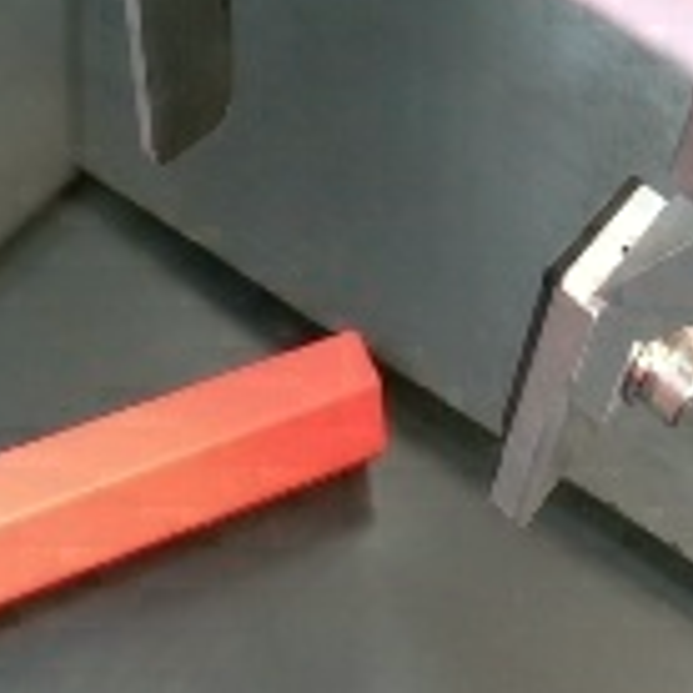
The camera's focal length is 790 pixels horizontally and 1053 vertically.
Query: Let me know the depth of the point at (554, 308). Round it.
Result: 11 cm
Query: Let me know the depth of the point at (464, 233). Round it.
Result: 25 cm
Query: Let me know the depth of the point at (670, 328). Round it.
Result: 11 cm
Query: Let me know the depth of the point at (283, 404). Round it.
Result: 22 cm
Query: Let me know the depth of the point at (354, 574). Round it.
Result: 23 cm
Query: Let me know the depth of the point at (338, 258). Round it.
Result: 27 cm
